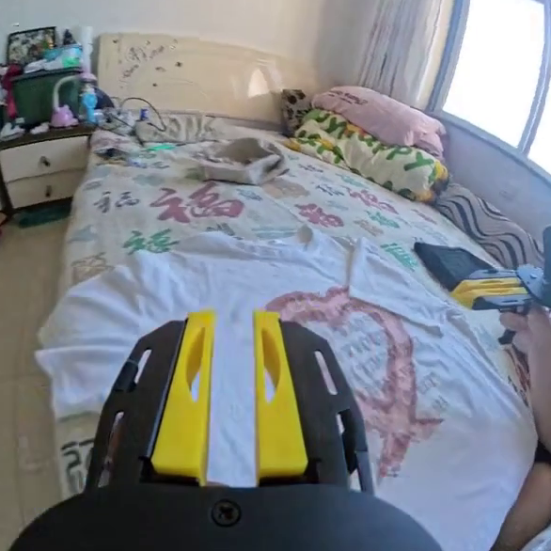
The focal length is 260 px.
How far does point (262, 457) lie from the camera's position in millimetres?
58

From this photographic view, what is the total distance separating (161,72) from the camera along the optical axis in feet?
4.422

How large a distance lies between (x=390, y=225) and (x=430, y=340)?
465 millimetres

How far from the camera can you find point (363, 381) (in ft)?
1.042

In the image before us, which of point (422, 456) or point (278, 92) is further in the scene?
point (278, 92)

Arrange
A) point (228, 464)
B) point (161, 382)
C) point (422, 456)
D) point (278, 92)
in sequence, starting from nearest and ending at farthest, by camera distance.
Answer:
point (161, 382) → point (228, 464) → point (422, 456) → point (278, 92)

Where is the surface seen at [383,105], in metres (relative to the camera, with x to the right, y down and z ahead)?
(0.678, -1.027, 1.377)

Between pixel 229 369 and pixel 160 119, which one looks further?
pixel 160 119

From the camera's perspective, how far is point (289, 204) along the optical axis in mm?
707

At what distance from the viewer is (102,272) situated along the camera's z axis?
35.3 cm

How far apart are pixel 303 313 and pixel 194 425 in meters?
0.323

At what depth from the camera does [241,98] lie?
1721 mm

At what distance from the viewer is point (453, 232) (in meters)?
1.101

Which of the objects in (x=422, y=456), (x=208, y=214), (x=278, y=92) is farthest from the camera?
(x=278, y=92)

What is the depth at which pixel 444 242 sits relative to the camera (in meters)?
0.865

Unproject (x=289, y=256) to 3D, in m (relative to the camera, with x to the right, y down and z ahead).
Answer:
(0.025, -0.036, 0.485)

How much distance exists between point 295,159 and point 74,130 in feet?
3.692

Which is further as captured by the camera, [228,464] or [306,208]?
[306,208]

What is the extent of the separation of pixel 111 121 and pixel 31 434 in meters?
1.397

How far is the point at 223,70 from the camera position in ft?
5.118

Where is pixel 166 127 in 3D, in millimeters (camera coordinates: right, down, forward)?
(-507, -752, 1133)

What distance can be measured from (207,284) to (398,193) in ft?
4.094

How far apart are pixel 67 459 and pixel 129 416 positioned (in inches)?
8.79
